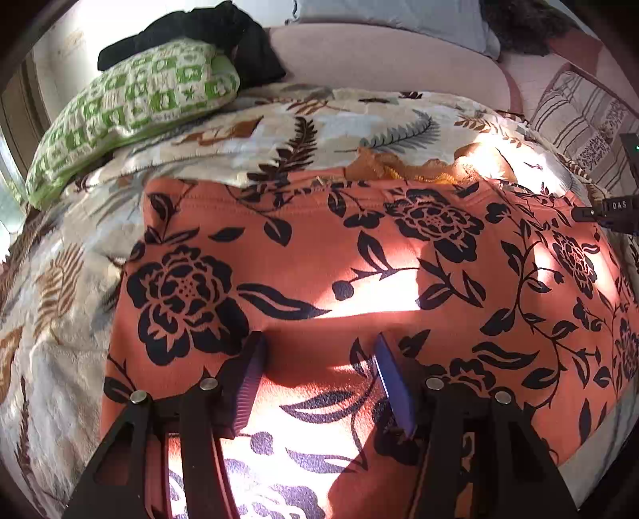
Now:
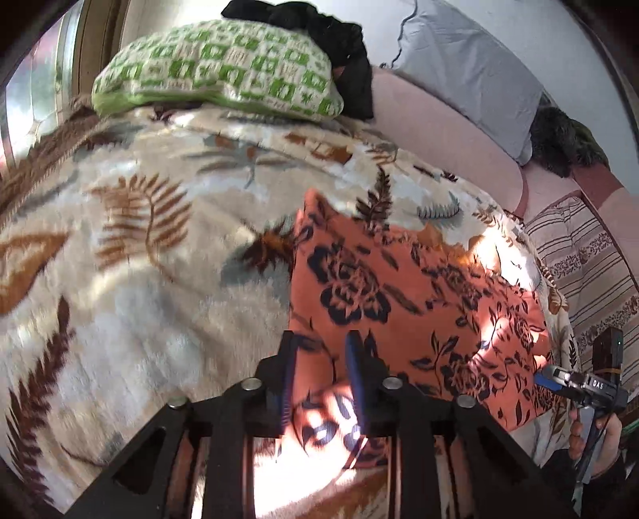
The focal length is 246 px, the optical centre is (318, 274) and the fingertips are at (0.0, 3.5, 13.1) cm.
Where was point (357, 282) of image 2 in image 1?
[184, 294]
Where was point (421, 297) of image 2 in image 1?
[326, 279]
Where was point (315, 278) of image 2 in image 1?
[132, 303]
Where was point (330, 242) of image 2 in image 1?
[162, 255]
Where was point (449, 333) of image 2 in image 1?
[399, 332]
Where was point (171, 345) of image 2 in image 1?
[58, 402]
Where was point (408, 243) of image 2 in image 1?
[324, 188]
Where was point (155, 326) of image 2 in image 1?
[50, 387]
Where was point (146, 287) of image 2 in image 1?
[42, 355]
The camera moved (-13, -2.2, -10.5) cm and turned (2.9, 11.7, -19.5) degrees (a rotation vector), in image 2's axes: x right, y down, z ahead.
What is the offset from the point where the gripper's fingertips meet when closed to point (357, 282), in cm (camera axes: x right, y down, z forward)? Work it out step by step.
In image 1: (184, 294)
Lens distortion: noticeable, but triangulation still works here
With the camera's turn undone = (184, 294) rotated by (-2.9, -11.7, 19.5) degrees = (109, 248)
Shift in x = 109 − 357 = -248 px
Pixels from centre = 109 − 318 = -209 px
Depth = (focal length × move right − pixels from centre × move ahead) / shift = (246 × (-13) − (-209) × (-10.5)) / (-248) = (-3198 − 2194.5) / (-248) = -5392.5 / (-248) = 21.7 cm
Right of the camera = (x − centre x) × depth / focal length = (357 − 318) × 21.7 / 246 = 3.4 cm
Down from the camera = (y − centre y) × depth / focal length = (282 − 274) × 21.7 / 246 = 0.7 cm
Offset = (right, down, depth) − fingertips = (3.4, 0.7, 21.7) − (0.0, 3.5, 13.1) = (3.4, -2.8, 8.6) cm
Between the fingers? no
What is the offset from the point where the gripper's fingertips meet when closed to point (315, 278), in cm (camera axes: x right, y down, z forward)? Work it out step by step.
In image 1: (132, 303)
Lens distortion: too large to triangulate
Depth by eye ≈ 19.7 cm
Right of the camera = (x − centre x) × depth / focal length = (315 − 318) × 19.7 / 246 = -0.2 cm
Down from the camera = (y − centre y) × depth / focal length = (278 − 274) × 19.7 / 246 = 0.3 cm
Offset = (right, down, depth) − fingertips = (-0.2, 0.3, 19.7) − (0.0, 3.5, 13.1) = (-0.2, -3.2, 6.6) cm
Between the fingers? no
